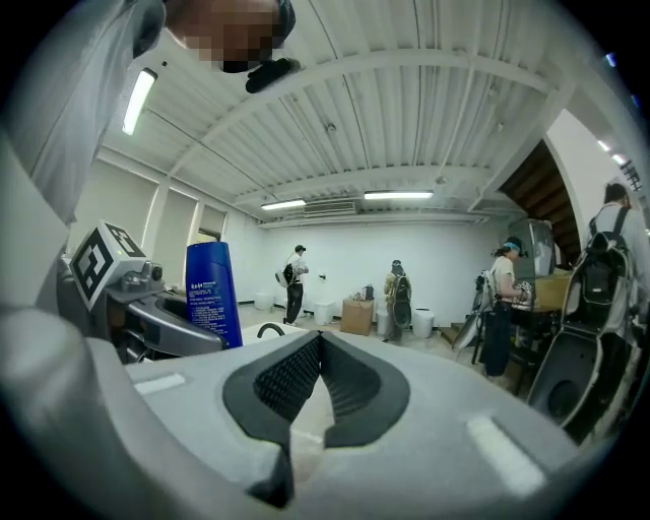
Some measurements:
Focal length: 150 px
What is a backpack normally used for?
It is used for carrying belongings on your back.
Tell me the distance between the camera and the cardboard box seen at (355, 317).
About 280 centimetres
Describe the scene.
A wide, fisheye view shows a large white room with a beamed ceiling and bright strip lights. Several people stand around the room, some wearing backpacks, with boxes and white bins near the back wall. In the foreground are a gripper with dark textured fingers, a blue container and a cube with a black-and-white marker pattern.
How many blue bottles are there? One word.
One
What's the 3D distance the bottle seen at (212, 296) to the cardboard box seen at (355, 317)?
About 300 centimetres
